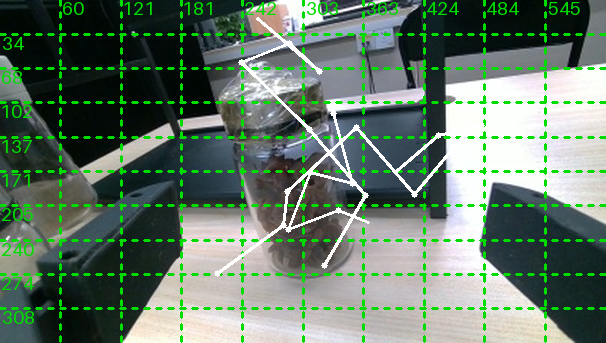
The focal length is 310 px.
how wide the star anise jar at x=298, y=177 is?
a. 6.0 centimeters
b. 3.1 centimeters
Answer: a
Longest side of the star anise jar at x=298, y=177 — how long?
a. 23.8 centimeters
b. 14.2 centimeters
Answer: b
